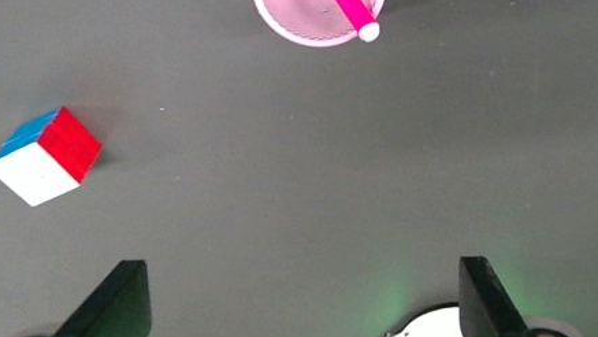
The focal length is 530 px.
Input: Looking at this frame, should the TCP go left to align with the colour cube at pixel 44,160?
Output: Yes
Input: How much does the wrist need to advance for the fingertips to be even with the colour cube at pixel 44,160? In centimeters, please.
Output: 31.4 centimeters in the pointing direction.
Input: What three-part shift, in the hand's frame, reaches the pink cup at pixel 297,4? In centimeters, please.
Output: Roughly 2.2 centimeters left, 10.7 centimeters up and 25.4 centimeters forward.
